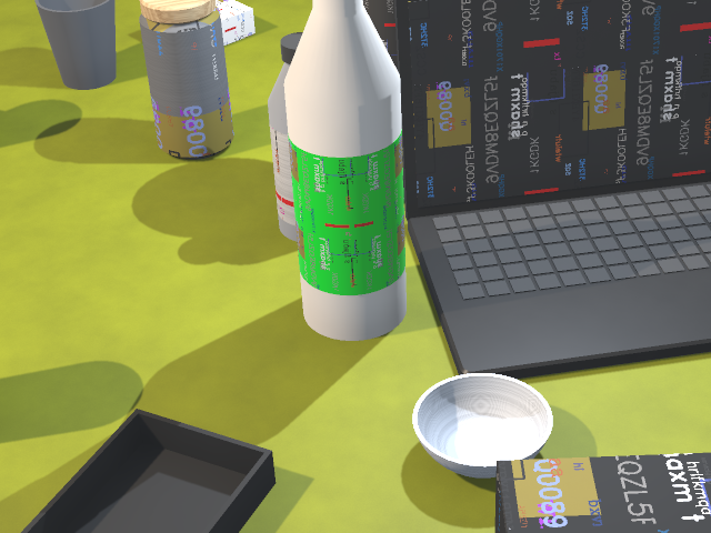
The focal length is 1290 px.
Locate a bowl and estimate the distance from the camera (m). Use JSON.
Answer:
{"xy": [481, 422], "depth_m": 0.834}

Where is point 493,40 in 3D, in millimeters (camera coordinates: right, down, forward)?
(104, -170, 968)

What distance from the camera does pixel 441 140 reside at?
998 mm

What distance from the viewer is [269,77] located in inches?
49.91

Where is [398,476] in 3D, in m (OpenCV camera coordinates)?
(0.027, 0.131, 0.803)

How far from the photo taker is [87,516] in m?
0.78

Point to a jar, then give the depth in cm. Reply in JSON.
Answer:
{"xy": [187, 77], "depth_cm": 108.8}

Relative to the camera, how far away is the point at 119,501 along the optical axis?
794 millimetres

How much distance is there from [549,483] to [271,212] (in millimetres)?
438

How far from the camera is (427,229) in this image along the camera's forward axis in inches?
39.78

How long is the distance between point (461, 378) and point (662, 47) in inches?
13.15

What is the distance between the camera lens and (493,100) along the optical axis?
3.248ft

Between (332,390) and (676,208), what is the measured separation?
0.33 m

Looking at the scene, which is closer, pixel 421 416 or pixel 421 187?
pixel 421 416

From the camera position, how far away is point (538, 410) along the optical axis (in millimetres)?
814

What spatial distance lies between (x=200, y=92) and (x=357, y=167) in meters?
0.30

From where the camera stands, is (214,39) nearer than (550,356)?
No

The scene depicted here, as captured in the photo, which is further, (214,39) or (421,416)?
(214,39)

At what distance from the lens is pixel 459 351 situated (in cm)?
88.3
